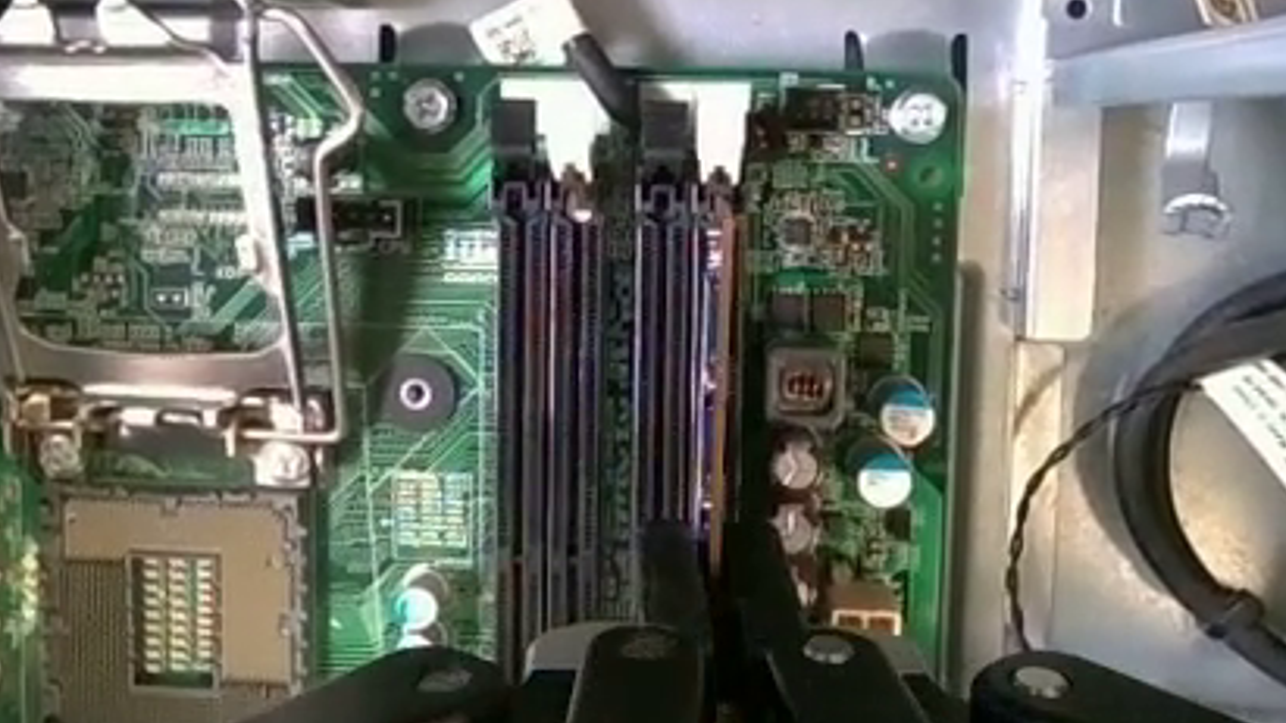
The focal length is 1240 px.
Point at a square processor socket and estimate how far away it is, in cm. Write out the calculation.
Pixel: (173, 593)
Edge pixels: (48, 619), (305, 619)
Size in pixels = 305 - 48 = 257 px
True size ≈ 4.1 cm
Depth = focal length · true size / size in pixels = 1240 · 4.1 / 257 = 19.8 cm
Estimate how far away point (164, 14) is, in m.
0.17
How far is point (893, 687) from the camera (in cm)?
10.9
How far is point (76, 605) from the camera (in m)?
0.19
